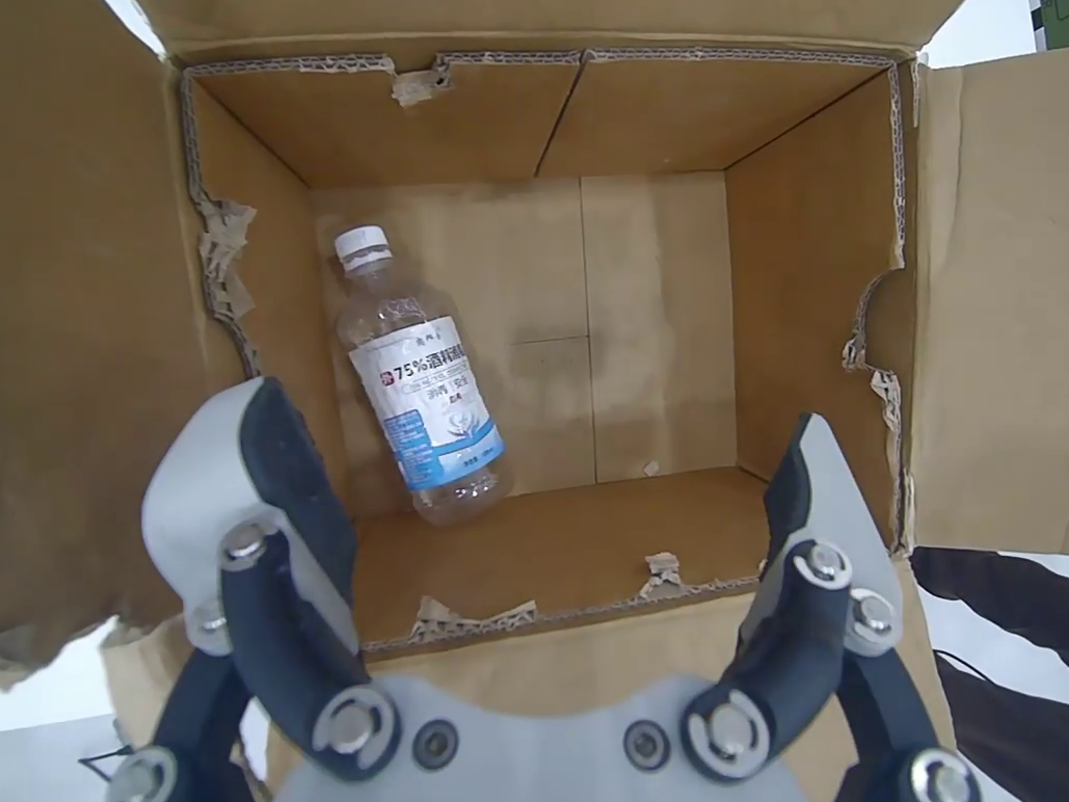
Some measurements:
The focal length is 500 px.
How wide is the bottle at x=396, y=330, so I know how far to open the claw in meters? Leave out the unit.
0.061

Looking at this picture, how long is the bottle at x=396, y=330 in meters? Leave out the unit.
0.180

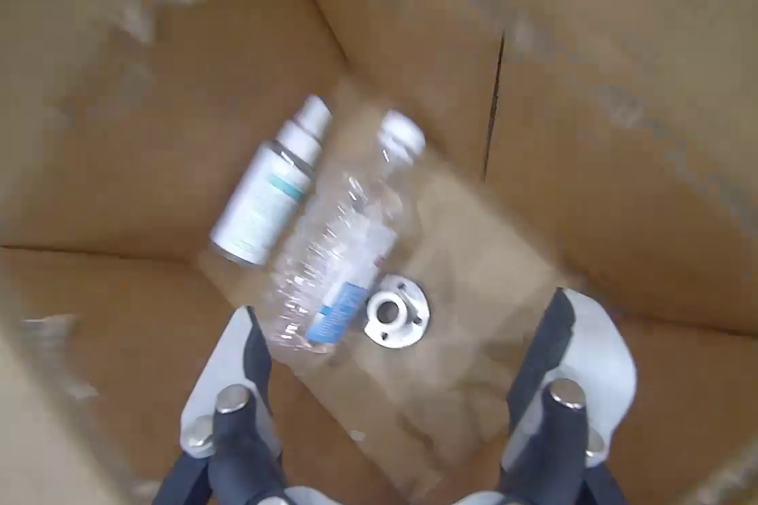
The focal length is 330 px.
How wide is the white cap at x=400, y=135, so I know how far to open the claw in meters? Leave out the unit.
0.019

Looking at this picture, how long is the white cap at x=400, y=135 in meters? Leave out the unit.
0.027

